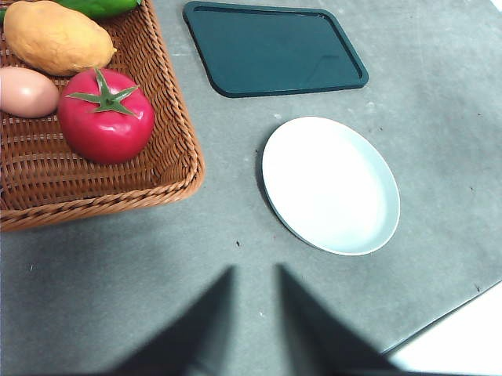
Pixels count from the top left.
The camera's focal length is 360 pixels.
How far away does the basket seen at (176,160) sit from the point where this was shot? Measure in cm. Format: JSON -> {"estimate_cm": 33.4}
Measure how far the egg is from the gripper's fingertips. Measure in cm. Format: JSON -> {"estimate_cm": 29.7}
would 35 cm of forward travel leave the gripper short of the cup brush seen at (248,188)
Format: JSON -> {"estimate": null}
